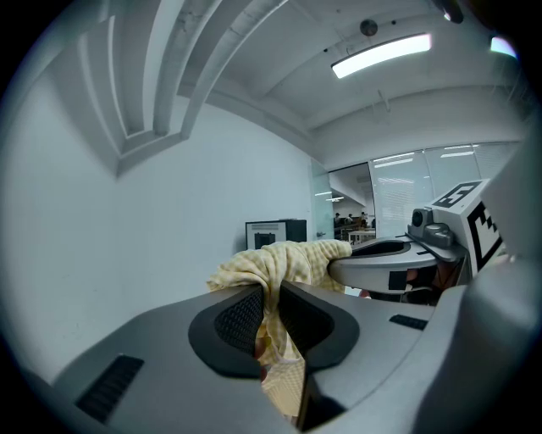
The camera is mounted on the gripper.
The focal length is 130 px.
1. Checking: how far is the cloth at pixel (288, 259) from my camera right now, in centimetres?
11.7 centimetres from the camera.
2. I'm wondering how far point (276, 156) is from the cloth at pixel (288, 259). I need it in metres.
They're about 1.789 metres apart.
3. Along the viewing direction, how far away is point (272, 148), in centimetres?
Maybe 161.4 centimetres.
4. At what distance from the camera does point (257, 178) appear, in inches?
Close to 56.3 inches.
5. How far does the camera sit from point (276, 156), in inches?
65.5 inches.
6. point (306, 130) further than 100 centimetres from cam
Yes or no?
yes
